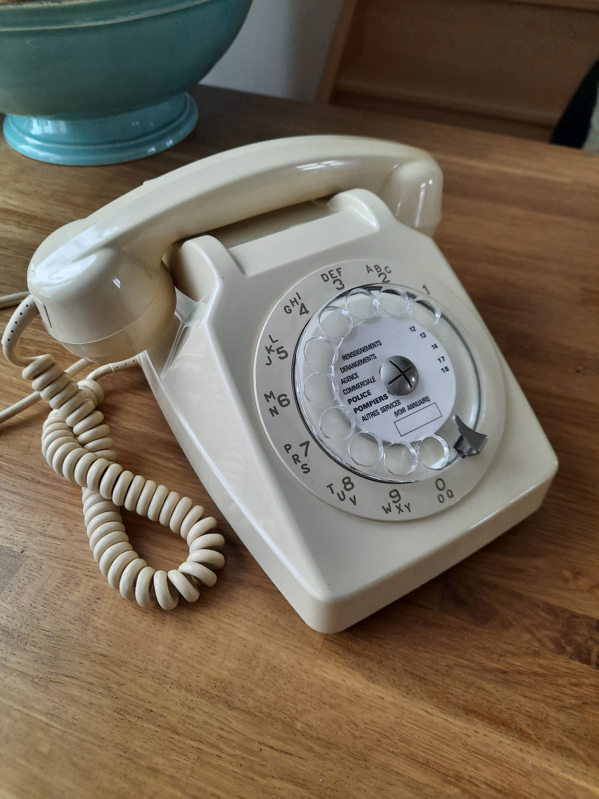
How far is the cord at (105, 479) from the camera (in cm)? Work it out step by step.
Edge pixels: (28, 295), (178, 603)
Physical size: about 15.3 cm
Size in the image = sqrt((178 - 28)^2 + (603 - 295)^2) = 343 px
Focal length: about 580 px
Depth = focal length * physical size / size in the image = 580 * 15.3 / 343 = 25.9 cm
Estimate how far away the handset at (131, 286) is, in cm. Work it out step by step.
Edge pixels: (36, 308), (425, 154)
Physical size: about 21.6 cm
Size in the image = sqrt((425 - 36)^2 + (308 - 154)^2) = 418 px
Depth = focal length * physical size / size in the image = 580 * 21.6 / 418 = 30.0 cm
